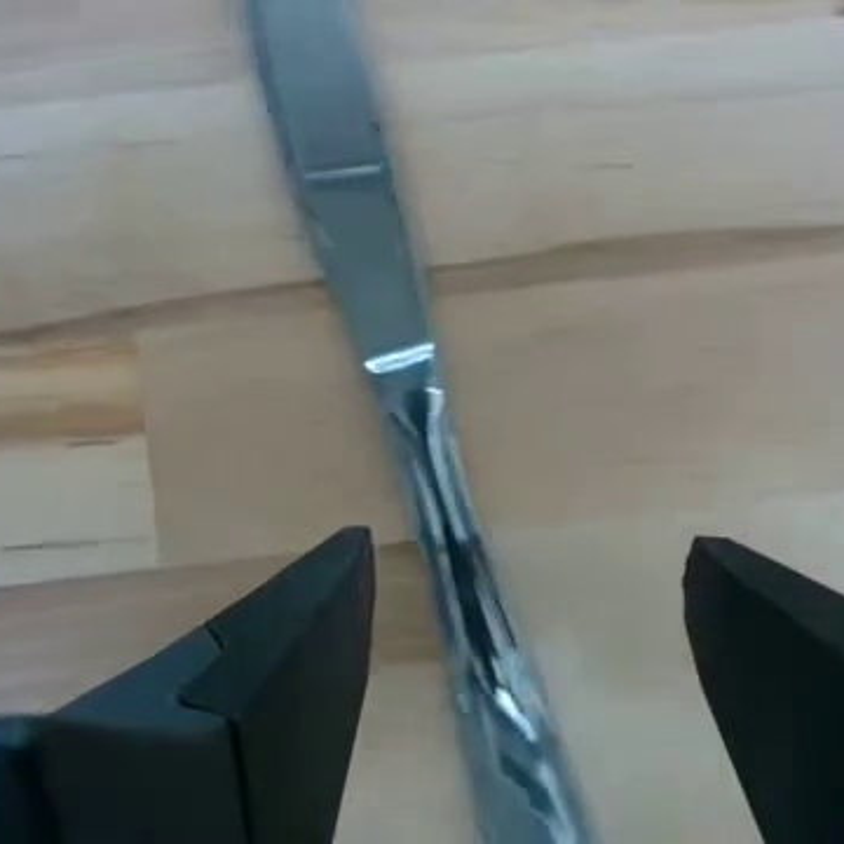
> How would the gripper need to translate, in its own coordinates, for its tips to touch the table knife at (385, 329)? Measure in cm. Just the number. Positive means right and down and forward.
(-2.4, -2.5, 4.1)
